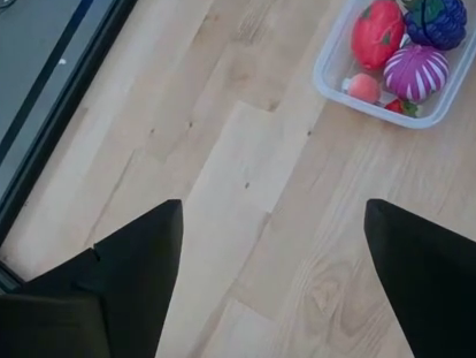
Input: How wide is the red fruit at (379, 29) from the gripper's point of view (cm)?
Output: 5.8 centimetres
